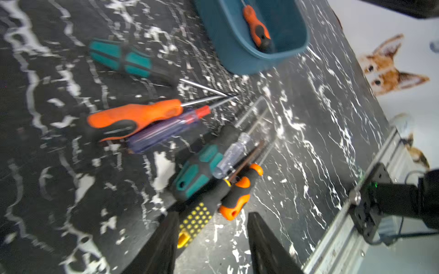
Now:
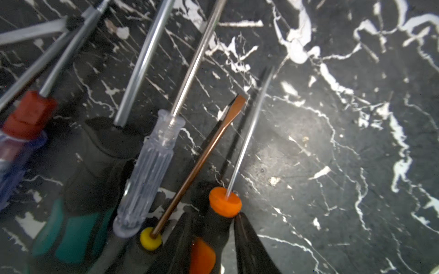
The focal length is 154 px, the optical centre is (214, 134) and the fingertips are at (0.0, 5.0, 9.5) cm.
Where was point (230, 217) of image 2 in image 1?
[259, 173]
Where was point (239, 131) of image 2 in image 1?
[261, 151]
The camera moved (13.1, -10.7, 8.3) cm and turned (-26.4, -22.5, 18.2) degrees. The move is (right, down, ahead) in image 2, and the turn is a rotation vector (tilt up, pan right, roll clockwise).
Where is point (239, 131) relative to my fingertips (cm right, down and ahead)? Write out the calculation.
Same point in image 1: (261, 151)
Lens distortion: small
With the camera's turn undone = (261, 151) rotated by (26.4, 22.5, -18.2) degrees = (341, 38)
Shift in x = 341 - 239 = 102 px
Pixels from centre = 341 - 214 = 127 px
Depth = (focal length * move right - pixels from centre * move ahead) / shift = (154 * 13.1 - 127 * 8.3) / 102 = (2017.4 - 1054.1) / 102 = 963.3 / 102 = 9.4 cm
Right of the camera = (x - centre x) * depth / focal length = (239 - 214) * 9.4 / 154 = 1.5 cm
Down from the camera = (y - centre y) * depth / focal length = (131 - 134) * 9.4 / 154 = -0.2 cm
From the fingertips = (right, down, depth) - fingertips = (1.5, -0.2, 9.4) - (0.0, 5.0, 9.5) = (1.5, -5.2, -0.1) cm
Would closing now pinch that exact spot? no
